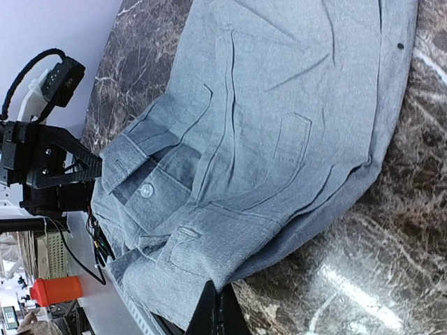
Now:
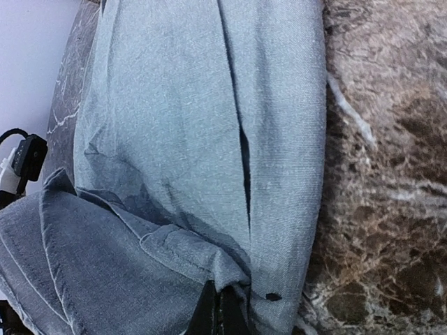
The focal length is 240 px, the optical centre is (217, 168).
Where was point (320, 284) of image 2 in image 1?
[427, 30]
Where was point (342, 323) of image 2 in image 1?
[443, 52]
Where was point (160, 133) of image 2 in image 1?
out of view
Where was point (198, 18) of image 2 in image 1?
out of view
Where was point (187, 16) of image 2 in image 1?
out of view
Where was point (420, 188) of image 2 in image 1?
out of view
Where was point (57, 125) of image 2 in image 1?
out of view
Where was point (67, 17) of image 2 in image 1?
out of view
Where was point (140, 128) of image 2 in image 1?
out of view
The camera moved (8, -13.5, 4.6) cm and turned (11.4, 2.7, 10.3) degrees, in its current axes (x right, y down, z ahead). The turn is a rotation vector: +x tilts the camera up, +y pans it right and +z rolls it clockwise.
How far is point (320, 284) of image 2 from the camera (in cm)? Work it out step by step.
In image 1: (427, 30)
Lens distortion: too large to triangulate
Depth by eye ≈ 7.5 cm
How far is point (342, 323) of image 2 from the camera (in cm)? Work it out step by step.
In image 1: (443, 52)
Lens distortion: too large to triangulate
Depth by eye ≈ 6.7 cm
